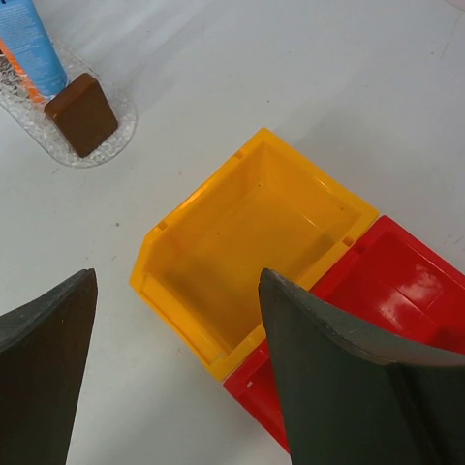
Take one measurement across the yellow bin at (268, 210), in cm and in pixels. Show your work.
Real size ≈ 17.9 cm
Edges: (170, 324), (318, 168)
Size in the image = √((318 − 170)² + (324 − 168)²) = 215 px
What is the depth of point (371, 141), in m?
0.39
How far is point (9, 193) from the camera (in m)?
0.44
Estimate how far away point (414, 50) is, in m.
0.42
